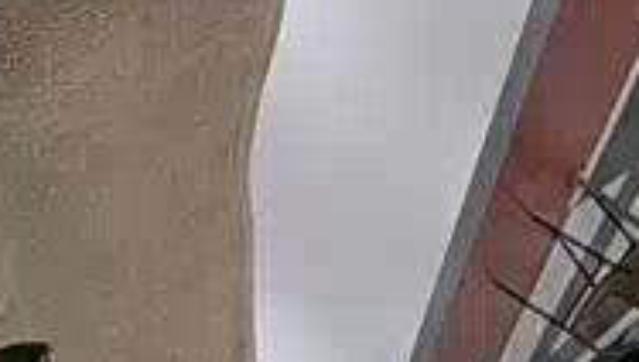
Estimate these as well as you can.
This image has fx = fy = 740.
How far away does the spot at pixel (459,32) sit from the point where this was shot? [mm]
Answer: It's about 500 millimeters away.
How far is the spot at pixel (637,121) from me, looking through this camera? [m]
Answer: I'd estimate 3.737 meters.
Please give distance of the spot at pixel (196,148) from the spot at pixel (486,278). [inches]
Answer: I get 134.1 inches.
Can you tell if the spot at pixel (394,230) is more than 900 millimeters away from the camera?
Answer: No
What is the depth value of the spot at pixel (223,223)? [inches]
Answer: Looks like 17.8 inches.
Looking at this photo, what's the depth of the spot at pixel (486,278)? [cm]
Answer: The depth is 364.4 centimeters.
